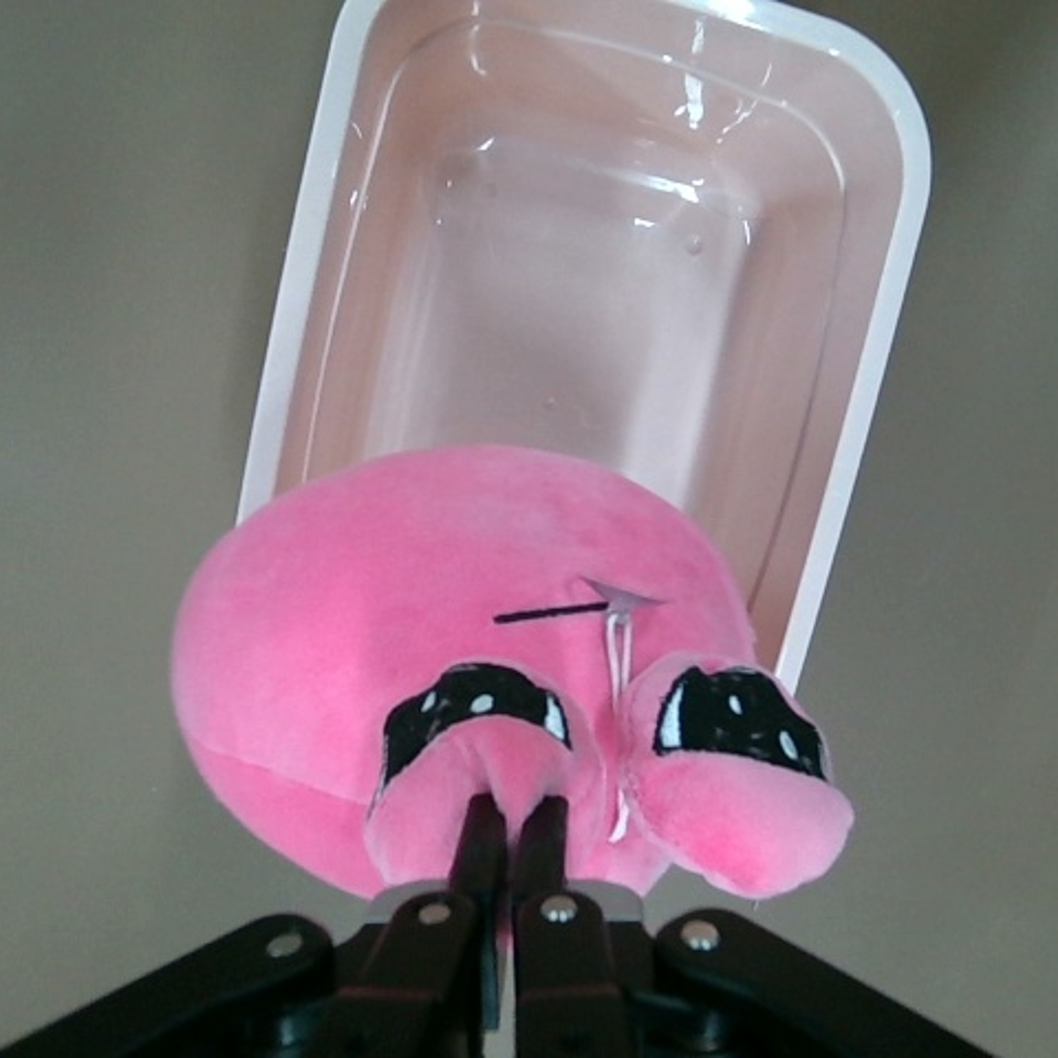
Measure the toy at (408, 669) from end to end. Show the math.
Real size ≈ 14.4 cm
Edges: (173, 668), (763, 671)
Apparent size = √((763 - 173)² + (671 - 668)²) = 590 px
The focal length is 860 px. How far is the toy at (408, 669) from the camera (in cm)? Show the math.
Depth = focal length × real size / apparent size = 860 × 14.4 / 590 = 21.0 cm
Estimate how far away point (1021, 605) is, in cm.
51.3
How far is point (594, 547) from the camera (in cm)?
21.5
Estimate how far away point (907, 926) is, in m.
0.541
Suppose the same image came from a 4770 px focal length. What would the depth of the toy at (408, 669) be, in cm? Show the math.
Depth = focal length × real size / apparent size = 4770 × 14.4 / 590 = 116.4 cm
